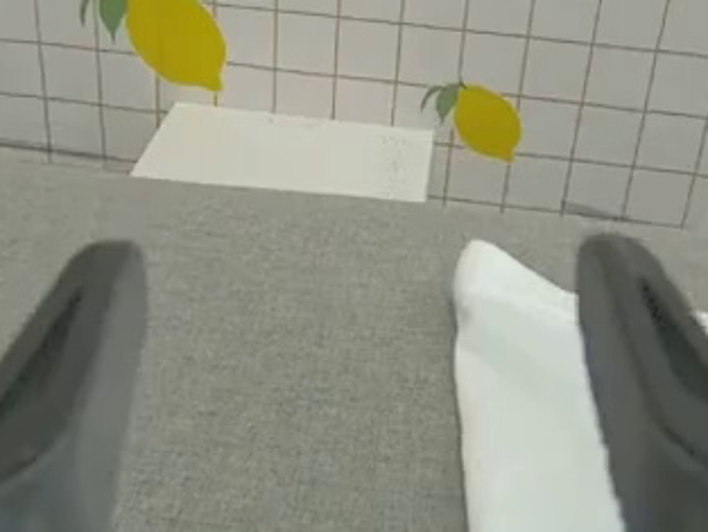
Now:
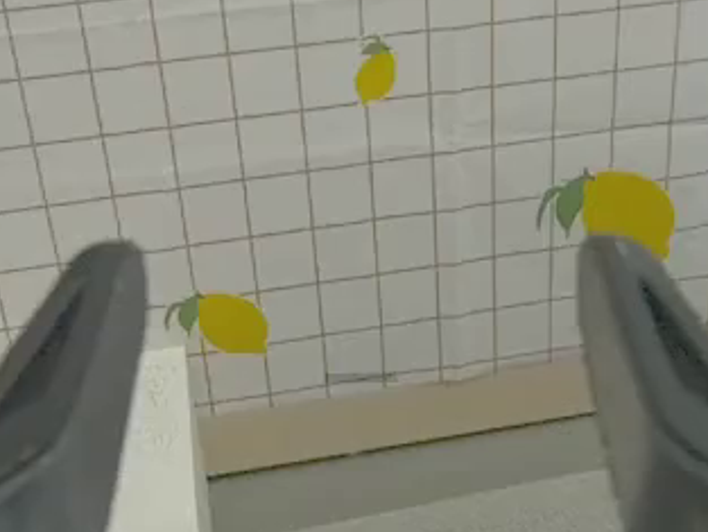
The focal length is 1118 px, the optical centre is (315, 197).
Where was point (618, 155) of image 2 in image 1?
out of view
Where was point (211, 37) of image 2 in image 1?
out of view
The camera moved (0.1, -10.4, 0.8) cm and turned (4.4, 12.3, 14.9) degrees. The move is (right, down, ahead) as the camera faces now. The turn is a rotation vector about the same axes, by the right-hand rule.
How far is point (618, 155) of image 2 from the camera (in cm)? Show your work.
Same point in image 1: out of view, so can't triangulate
Estimated depth ≈ 90.4 cm
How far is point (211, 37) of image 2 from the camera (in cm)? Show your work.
Same point in image 1: out of view, so can't triangulate
Estimated depth ≈ 80.7 cm
